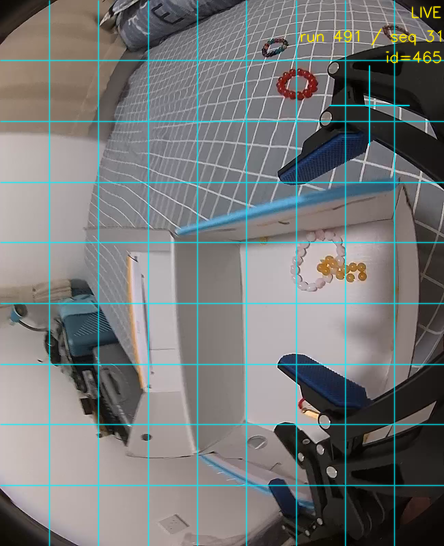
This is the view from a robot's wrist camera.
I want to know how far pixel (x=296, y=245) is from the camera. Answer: Roughly 25.5cm.
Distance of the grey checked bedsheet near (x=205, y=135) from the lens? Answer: Roughly 38.9cm.
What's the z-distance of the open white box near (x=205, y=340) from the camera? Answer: Roughly 26.1cm.
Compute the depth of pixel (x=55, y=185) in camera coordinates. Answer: Roughly 77.3cm.
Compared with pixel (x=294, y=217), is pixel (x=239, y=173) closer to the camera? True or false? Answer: False.
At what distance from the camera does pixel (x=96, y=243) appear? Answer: Roughly 92.1cm.
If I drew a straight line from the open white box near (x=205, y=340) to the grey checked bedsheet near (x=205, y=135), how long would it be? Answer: Roughly 39.9cm.
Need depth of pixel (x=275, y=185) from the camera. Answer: Roughly 27.3cm.
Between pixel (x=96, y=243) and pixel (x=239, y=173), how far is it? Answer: Roughly 89.4cm.
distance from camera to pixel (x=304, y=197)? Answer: Roughly 13.3cm.
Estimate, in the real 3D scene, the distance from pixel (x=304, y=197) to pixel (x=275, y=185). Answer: Roughly 15.5cm.
